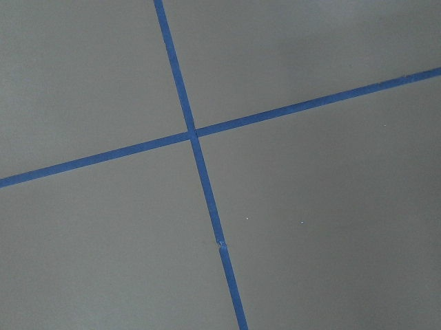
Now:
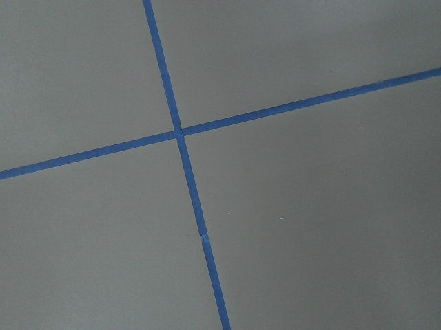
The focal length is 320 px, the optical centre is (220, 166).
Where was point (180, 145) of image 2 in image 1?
[195, 147]
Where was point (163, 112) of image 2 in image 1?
[176, 112]
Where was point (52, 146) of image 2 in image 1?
[58, 150]
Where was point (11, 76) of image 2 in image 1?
[13, 77]
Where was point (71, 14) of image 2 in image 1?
[76, 10]
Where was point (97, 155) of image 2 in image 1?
[106, 158]
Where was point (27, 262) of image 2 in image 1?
[34, 273]
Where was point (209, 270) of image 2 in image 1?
[227, 278]
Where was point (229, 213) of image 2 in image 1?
[247, 218]
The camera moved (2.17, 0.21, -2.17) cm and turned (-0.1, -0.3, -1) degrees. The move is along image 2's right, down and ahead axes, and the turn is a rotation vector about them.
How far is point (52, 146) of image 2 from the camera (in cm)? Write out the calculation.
Same point in image 1: (58, 150)
Lens distortion: small
Corrected for the turn = (58, 150) rotated by (0.1, 0.3, 1) degrees = (60, 147)
Shift in x = 60 - 52 = 8 px, too small to triangulate
Depth by eye ~ 40.0 cm
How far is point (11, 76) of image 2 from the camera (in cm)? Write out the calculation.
Same point in image 1: (13, 77)
Lens distortion: small
Corrected for the turn = (13, 77) rotated by (0.1, 0.3, 1) degrees = (17, 73)
Shift in x = 17 - 11 = 6 px, too small to triangulate
Depth by eye ~ 40.0 cm
